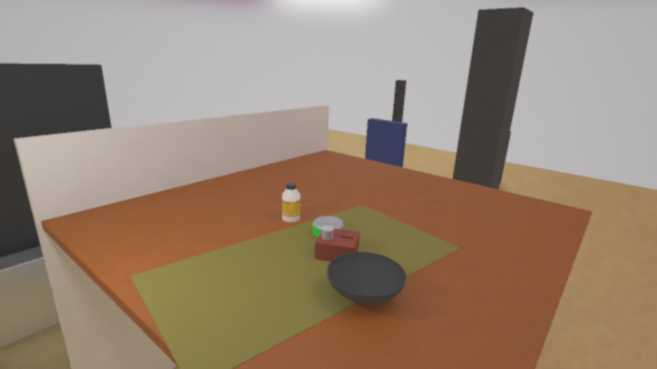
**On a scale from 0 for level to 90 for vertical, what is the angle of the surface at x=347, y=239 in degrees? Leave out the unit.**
1

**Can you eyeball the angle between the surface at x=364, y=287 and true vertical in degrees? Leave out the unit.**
90

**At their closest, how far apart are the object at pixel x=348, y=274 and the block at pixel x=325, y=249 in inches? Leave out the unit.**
0.9

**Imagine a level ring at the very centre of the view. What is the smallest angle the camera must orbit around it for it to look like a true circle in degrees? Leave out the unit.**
71

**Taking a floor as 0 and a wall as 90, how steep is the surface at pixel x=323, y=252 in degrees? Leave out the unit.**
90

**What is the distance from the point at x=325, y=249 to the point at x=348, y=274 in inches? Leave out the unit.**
3.5

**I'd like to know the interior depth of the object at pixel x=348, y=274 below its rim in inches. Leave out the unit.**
1.8

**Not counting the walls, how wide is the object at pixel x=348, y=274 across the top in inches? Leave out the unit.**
6.2

